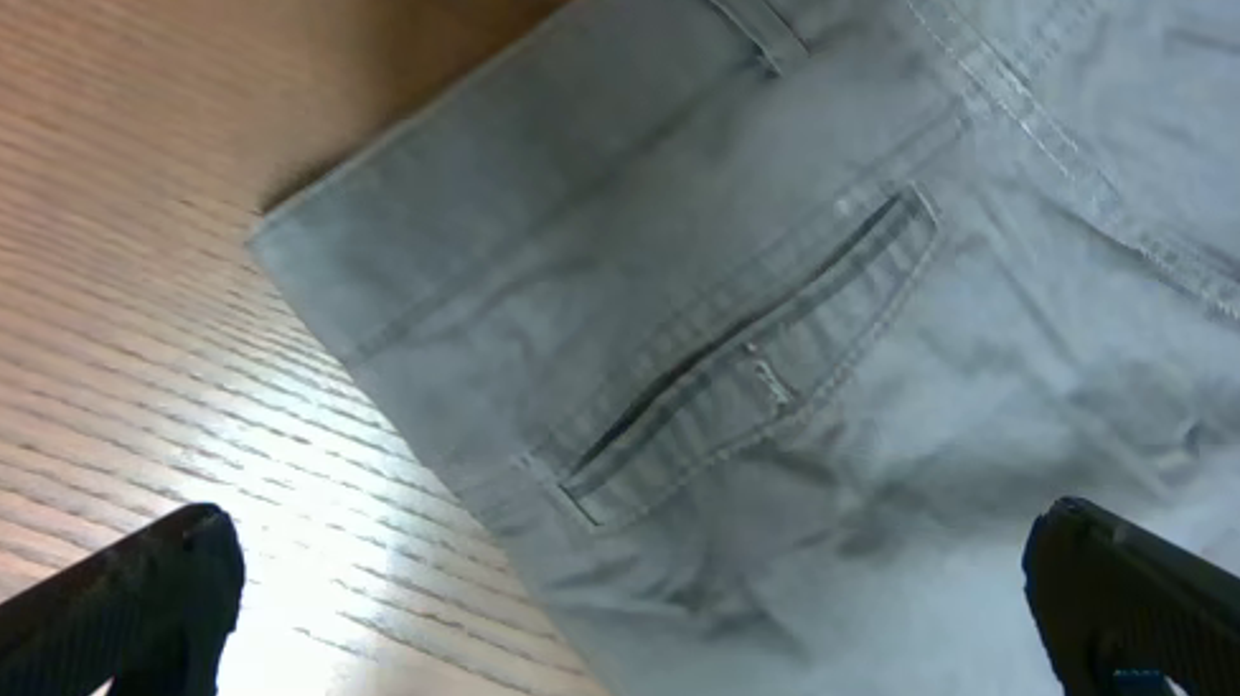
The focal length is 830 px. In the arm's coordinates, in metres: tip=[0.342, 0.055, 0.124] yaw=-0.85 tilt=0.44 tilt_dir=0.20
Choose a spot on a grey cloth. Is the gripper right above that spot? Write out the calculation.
Grey cloth: pixel (916, 229)
Going straight down, the gripper lands at: (520, 339)
Offset right in the picture ≈ 0.118 m
Offset up in the picture ≈ 0.030 m
Picture right, in the arm's axes = (cos(yaw), sin(yaw)) = (cos(-0.85), sin(-0.85)) = (0.660, -0.751)
Picture up, in the arm's axes = (-sin(yaw), cos(yaw)) = (0.751, 0.660)
Move = offset right · picture right + offset up · picture up = 0.118 · (0.660, -0.751) + 0.030 · (0.751, 0.660) = (0.100, -0.069) m
New position = tip + move = (0.342, 0.055) + (0.100, -0.069) = (0.442, -0.014) m
Distance to move = √(0.100² + (-0.069)²) = 0.121 m
Lined up (within 0.02 m)? 0.121 ≥ 0.02, so no
